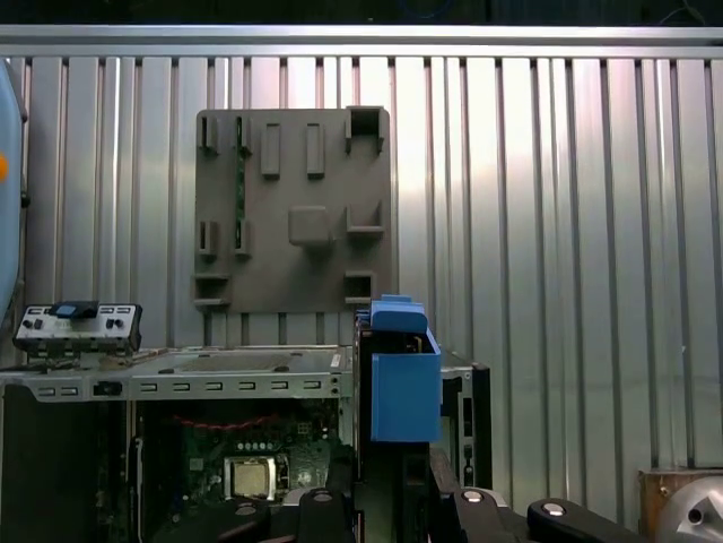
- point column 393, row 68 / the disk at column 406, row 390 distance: 18.0 inches
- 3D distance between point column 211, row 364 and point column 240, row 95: 11.9 inches
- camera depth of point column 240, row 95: 19.1 inches
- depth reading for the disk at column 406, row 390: 4.9 inches
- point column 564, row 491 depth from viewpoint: 18.6 inches
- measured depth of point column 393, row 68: 19.5 inches
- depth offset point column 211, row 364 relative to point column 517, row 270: -5.6 inches
